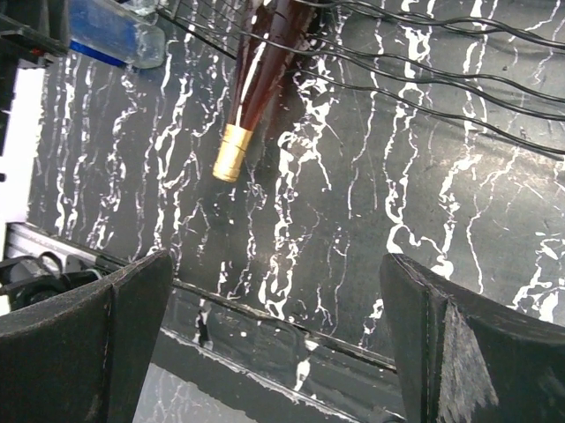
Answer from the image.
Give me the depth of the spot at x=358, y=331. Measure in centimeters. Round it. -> about 39 cm
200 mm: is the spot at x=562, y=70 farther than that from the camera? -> yep
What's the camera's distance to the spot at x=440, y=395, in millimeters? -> about 91 mm
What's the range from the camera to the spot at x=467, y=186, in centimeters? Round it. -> about 34 cm
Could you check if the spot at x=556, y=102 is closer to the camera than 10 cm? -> nope
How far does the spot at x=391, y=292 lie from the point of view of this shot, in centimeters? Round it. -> about 13 cm
